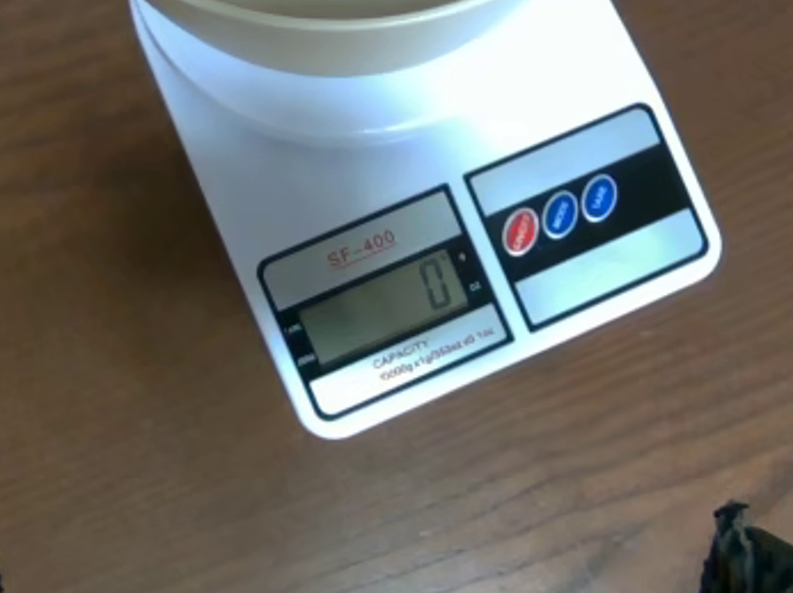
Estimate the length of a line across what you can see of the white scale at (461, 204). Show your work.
True size ≈ 14.9 cm
Opposite edges: (218, 225), (634, 50)
Size in pixels = √((634 - 218)² + (225 - 50)²) = 451 px
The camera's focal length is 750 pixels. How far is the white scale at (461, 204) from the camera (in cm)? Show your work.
Distance from the camera = focal length × true size / size in pixels = 750 × 14.9 / 451 = 24.8 cm
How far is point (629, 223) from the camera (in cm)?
24.3
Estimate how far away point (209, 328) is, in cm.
25.4
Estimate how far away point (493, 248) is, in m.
0.24
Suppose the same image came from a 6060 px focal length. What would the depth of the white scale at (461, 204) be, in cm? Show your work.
Distance from the camera = focal length × true size / size in pixels = 6060 × 14.9 / 451 = 200.2 cm
